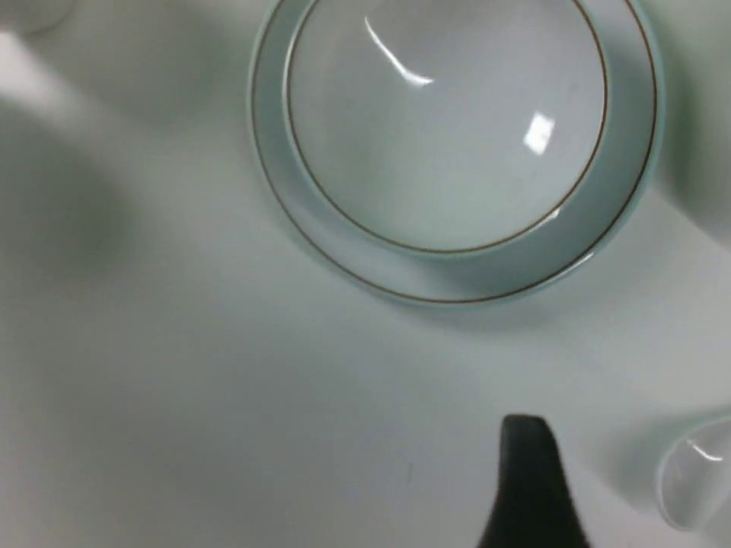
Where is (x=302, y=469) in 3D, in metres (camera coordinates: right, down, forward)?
(-0.030, 0.093, 0.330)

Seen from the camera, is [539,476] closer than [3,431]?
Yes

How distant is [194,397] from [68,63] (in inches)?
6.62

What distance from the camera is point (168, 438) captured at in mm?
335

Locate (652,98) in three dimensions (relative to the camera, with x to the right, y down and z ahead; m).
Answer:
(0.129, -0.079, 0.303)

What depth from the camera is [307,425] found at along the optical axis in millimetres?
330

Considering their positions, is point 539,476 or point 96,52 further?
point 96,52

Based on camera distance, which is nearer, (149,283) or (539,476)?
(539,476)

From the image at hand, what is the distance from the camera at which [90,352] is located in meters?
0.34

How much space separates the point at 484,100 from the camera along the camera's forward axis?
1.049 ft

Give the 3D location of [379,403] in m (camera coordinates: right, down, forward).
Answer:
(0.007, 0.061, 0.328)

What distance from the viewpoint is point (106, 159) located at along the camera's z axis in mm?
339

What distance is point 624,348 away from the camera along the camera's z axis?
1.046 feet

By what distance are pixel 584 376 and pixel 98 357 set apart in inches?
9.06

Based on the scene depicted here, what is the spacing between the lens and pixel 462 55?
1.048ft

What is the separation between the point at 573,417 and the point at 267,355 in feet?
0.49

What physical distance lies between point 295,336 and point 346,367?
0.03 m

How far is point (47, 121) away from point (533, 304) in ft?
0.80

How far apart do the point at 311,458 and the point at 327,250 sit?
99 millimetres

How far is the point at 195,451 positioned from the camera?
1.097 ft

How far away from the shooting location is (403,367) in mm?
327
